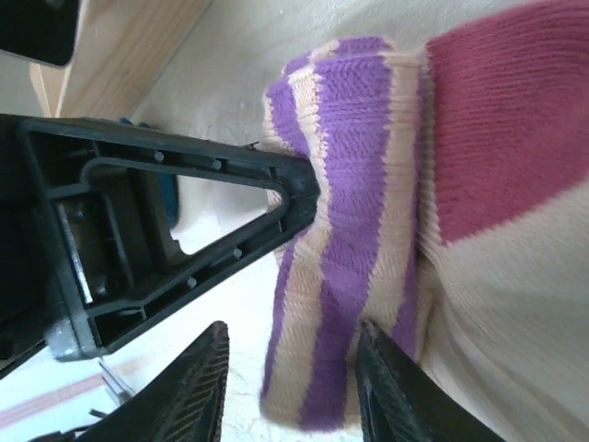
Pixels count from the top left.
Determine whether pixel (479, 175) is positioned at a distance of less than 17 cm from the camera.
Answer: yes
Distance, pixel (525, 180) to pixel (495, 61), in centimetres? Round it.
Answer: 3 cm
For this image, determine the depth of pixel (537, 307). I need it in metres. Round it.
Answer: 0.08 m
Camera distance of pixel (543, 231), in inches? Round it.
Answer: 3 in
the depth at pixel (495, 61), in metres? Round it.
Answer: 0.08 m
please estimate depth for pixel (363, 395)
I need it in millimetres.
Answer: 85 mm
